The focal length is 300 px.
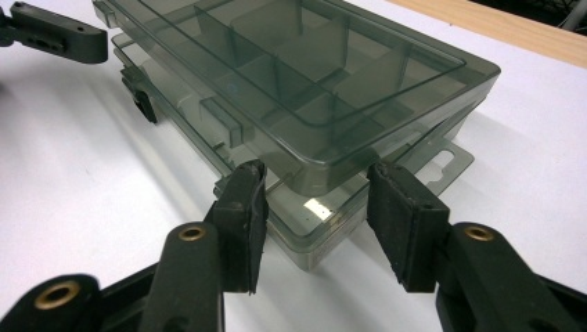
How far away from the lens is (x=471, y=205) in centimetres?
15.5

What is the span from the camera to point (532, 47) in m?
0.27

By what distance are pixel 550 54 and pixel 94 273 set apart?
378 mm

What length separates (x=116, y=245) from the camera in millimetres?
152

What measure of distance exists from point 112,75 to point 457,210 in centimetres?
26.7

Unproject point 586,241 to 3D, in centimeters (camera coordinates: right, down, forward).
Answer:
(13.7, 3.6, 14.0)

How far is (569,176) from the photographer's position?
162 mm

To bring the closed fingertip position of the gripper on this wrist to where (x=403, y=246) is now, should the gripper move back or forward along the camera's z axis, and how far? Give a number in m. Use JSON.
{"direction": "back", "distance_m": 0.037}

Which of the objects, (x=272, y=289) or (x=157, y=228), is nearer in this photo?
(x=272, y=289)

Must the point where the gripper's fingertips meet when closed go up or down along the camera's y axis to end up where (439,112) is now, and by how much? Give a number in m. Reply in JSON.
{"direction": "up", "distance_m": 0.028}

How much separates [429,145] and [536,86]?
0.15 m

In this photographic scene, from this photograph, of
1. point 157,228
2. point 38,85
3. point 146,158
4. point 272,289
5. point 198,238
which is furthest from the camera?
point 38,85

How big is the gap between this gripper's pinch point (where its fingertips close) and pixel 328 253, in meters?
0.05

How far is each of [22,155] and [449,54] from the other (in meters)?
0.27

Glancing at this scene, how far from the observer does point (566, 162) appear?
167 millimetres

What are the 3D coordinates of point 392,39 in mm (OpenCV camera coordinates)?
(60, -75, 179)

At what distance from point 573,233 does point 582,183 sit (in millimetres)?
34

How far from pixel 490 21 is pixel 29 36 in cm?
37.9

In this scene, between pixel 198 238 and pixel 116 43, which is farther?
pixel 116 43

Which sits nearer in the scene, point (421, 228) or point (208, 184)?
point (421, 228)

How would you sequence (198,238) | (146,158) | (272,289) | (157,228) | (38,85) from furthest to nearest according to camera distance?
(38,85) → (146,158) → (157,228) → (272,289) → (198,238)

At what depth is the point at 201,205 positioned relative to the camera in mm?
164

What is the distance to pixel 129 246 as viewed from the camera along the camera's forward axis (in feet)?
0.50

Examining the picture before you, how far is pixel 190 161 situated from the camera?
0.603 feet

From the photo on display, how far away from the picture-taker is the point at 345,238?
0.14 meters

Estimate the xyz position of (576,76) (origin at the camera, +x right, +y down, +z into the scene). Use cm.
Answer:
(20.0, -6.2, 21.1)

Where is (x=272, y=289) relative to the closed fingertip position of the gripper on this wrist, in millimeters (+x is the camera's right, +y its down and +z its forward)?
(-18, 49, 23)
